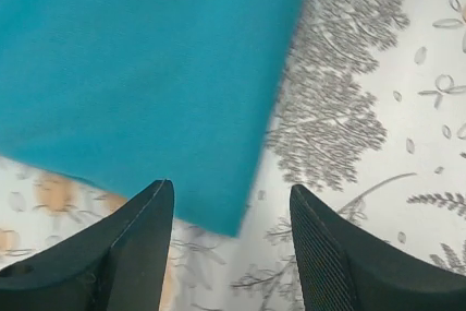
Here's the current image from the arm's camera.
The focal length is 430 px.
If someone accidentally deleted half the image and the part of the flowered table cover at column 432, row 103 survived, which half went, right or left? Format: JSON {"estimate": "left"}
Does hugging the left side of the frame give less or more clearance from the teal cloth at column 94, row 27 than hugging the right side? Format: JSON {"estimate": "less"}
